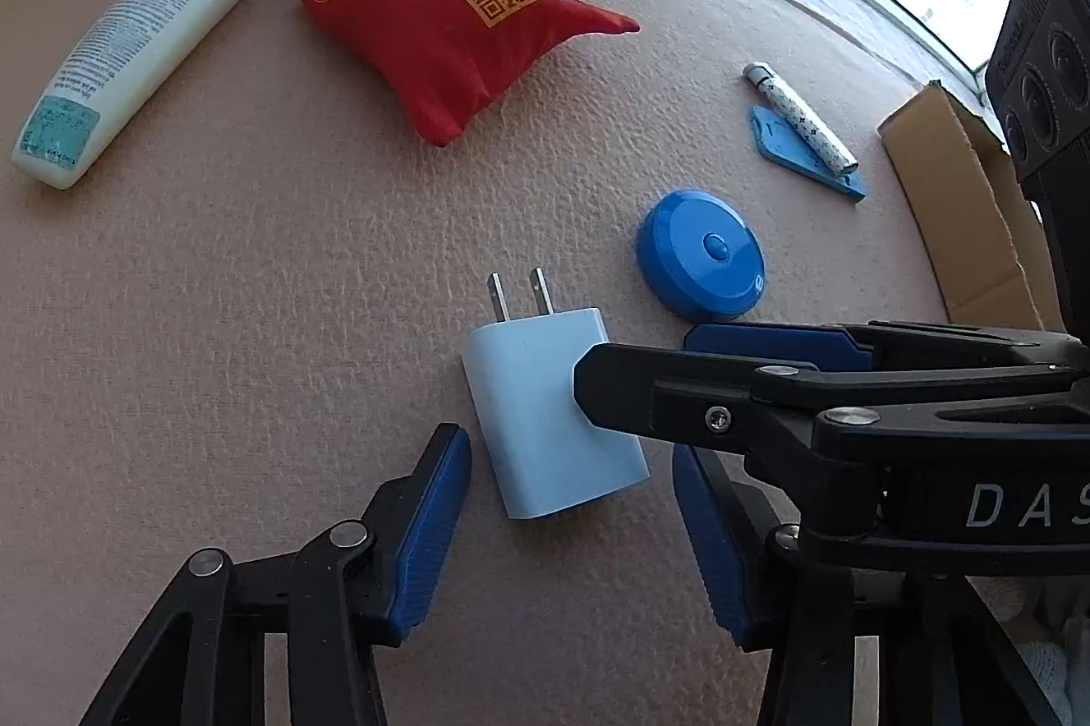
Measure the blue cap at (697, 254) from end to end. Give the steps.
Physical size ≈ 4.8 cm
Endpoints: (657, 204), (744, 312)
Size in the image = √((744 − 657)² + (312 − 204)²) = 139 px
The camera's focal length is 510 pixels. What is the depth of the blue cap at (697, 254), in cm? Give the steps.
Distance = focal length × physical size ÷ size in the image = 510 × 4.8 ÷ 139 = 17.6 cm
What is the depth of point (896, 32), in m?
0.55
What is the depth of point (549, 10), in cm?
14.7
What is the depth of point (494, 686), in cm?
10.3
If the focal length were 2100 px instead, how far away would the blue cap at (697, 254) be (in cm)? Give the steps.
Distance = focal length × physical size ÷ size in the image = 2100 × 4.8 ÷ 139 = 72.5 cm
